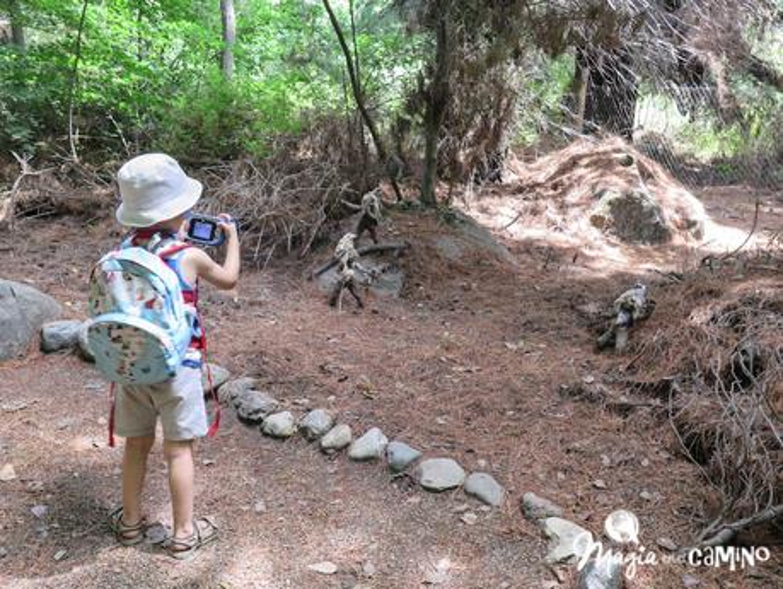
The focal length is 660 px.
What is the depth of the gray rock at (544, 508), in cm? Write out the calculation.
Edges: (520, 498), (561, 516)
Real size ≈ 18.6 cm
Apparent size = sqrt((561 - 520)^2 + (516 - 498)^2) = 45 px
Distance from the camera = focal length * real size / apparent size = 660 * 18.6 / 45 = 272.8 cm
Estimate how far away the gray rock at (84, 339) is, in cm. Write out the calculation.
Edges: (83, 321), (90, 362)
Real size ≈ 24.5 cm
Apparent size = sqrt((90 - 83)^2 + (362 - 321)^2) = 42 px
Distance from the camera = focal length * real size / apparent size = 660 * 24.5 / 42 = 385.0 cm
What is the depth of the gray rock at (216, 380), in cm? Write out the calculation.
Edges: (209, 363), (209, 393)
Real size ≈ 16.9 cm
Apparent size = 393 - 363 = 30 px
Distance from the camera = focal length * real size / apparent size = 660 * 16.9 / 30 = 371.8 cm
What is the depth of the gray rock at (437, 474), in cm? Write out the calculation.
Edges: (414, 474), (466, 474)
Real size ≈ 23.2 cm
Apparent size = 466 - 414 = 52 px
Distance from the camera = focal length * real size / apparent size = 660 * 23.2 / 52 = 294.5 cm
